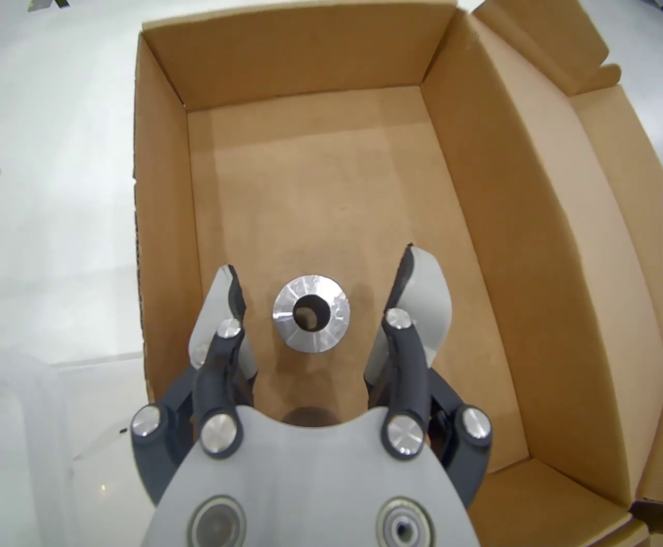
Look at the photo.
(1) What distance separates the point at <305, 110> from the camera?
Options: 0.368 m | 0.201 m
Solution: 0.201 m
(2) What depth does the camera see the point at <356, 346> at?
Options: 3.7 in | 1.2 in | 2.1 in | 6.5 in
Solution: 6.5 in
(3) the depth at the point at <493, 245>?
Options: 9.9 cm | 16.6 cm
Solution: 16.6 cm
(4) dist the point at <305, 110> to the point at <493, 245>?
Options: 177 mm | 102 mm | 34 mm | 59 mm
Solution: 177 mm
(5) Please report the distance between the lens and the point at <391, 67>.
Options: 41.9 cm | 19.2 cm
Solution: 19.2 cm
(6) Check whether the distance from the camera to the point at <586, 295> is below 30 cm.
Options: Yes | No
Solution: Yes
